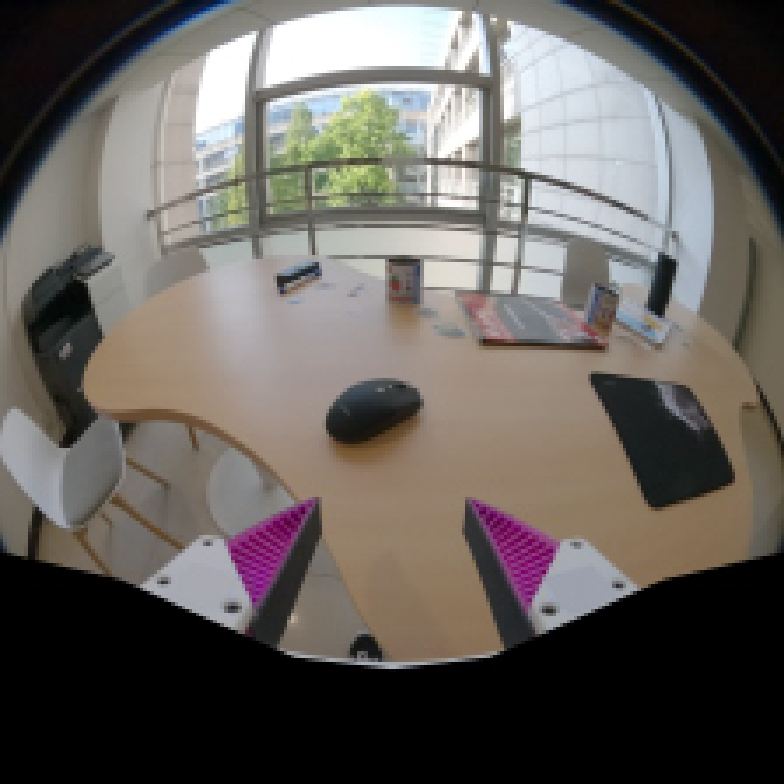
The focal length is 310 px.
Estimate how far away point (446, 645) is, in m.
0.158
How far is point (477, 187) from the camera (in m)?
1.509
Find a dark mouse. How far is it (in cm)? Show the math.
Location: (365, 411)
Edge pixels: (327, 428), (411, 386)
Apparent size = √((411 - 327)² + (428 - 386)²) = 94 px
Real size ≈ 10.3 cm
Distance = focal length · real size / apparent size = 310 · 10.3 / 94 = 34.0 cm
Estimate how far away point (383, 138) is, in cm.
134.5
